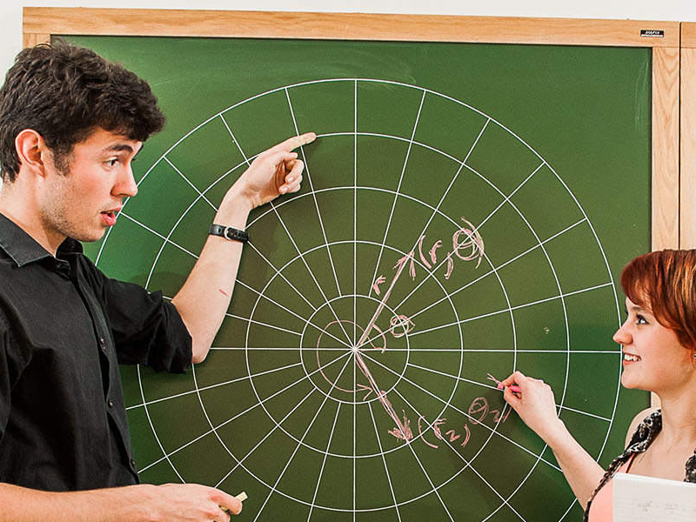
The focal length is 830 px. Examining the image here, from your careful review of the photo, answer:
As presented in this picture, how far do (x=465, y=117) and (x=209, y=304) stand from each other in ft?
2.06

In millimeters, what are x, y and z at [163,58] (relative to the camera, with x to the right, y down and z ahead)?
(-361, -399, 1679)

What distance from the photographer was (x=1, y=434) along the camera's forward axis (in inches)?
49.9

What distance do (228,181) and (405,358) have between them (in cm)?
50

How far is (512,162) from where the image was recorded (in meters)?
1.66

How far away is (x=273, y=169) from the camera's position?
1637 millimetres

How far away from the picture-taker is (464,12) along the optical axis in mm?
1723

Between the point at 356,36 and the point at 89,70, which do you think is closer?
the point at 89,70

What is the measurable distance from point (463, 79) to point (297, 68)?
1.10 ft

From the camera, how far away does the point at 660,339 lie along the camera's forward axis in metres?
1.29

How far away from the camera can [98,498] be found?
128 cm

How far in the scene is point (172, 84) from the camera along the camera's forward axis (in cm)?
168

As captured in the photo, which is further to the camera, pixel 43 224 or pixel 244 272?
pixel 244 272

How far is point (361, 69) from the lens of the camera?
1.67 m

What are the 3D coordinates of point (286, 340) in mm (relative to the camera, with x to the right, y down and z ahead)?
(-121, 159, 1675)

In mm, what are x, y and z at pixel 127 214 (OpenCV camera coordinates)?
(-433, -92, 1693)

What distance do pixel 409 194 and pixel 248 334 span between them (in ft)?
1.40

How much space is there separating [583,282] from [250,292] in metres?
0.67

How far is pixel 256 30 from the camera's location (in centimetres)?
167

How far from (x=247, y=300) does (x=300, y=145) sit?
1.07 feet

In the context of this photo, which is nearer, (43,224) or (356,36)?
(43,224)
